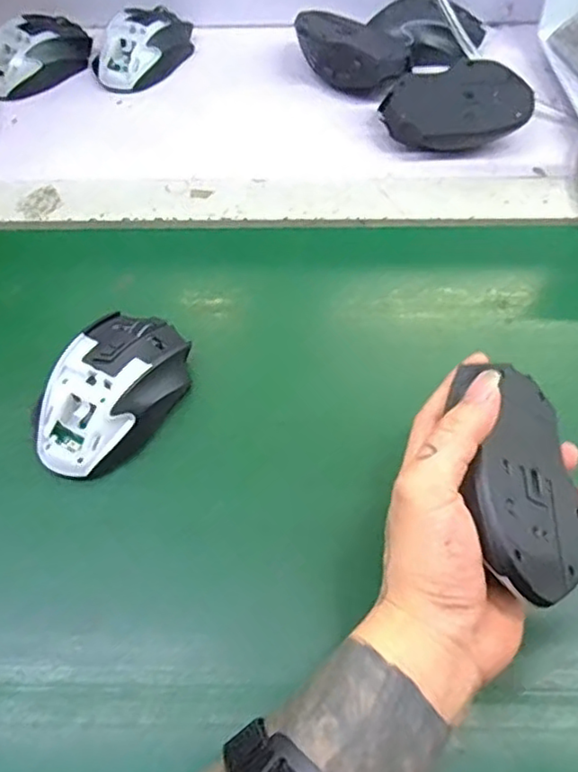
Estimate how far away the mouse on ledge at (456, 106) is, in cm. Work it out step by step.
Opposite edges: (384, 126), (531, 88)
Actual size ≈ 12.5 cm
Size in pixels = sqrt((531 - 384)^2 + (126 - 88)^2) = 152 px
Focal length ≈ 630 px
Depth = focal length * actual size / size in pixels = 630 * 12.5 / 152 = 51.8 cm
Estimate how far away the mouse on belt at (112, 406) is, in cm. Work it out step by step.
Opposite edges: (164, 320), (47, 470)
Actual size ≈ 11.8 cm
Size in pixels = sqrt((164 - 47)^2 + (470 - 320)^2) = 190 px
Depth = focal length * actual size / size in pixels = 630 * 11.8 / 190 = 39.1 cm
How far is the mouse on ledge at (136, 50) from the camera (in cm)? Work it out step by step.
Opposite edges: (95, 53), (193, 52)
Actual size ≈ 9.5 cm
Size in pixels = sqrt((193 - 95)^2 + (53 - 52)^2) = 98 px
Depth = focal length * actual size / size in pixels = 630 * 9.5 / 98 = 61.1 cm
